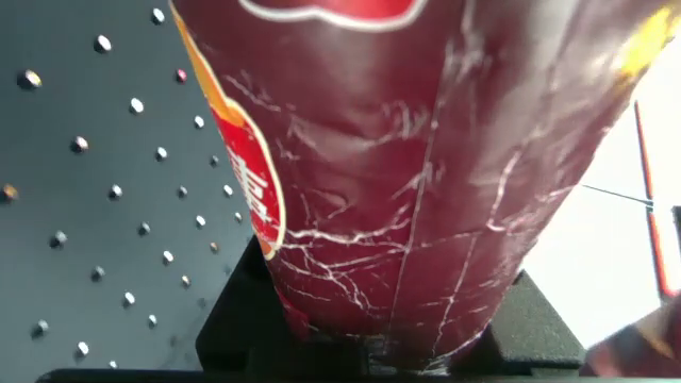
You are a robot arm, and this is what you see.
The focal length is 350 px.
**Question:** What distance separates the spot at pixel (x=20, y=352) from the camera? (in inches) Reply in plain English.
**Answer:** It's roughly 4.6 in from the lens.

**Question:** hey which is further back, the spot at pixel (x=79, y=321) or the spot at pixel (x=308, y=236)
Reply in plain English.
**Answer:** the spot at pixel (x=79, y=321)

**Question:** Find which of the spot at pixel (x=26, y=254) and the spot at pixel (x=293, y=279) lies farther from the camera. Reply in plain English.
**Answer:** Farther: the spot at pixel (x=26, y=254)

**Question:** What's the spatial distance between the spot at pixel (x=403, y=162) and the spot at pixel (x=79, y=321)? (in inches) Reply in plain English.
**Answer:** Looks like 5.9 in.

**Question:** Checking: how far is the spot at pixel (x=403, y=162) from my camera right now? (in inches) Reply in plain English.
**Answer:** It's 1.7 in away.

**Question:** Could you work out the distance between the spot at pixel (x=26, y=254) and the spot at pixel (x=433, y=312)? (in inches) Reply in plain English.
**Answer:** ~4.9 in

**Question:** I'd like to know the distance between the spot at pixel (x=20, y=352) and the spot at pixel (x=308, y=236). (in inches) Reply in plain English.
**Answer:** Around 5.1 in, point to point.

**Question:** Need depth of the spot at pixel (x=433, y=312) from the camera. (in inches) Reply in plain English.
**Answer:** Roughly 2.5 in from the viewpoint.

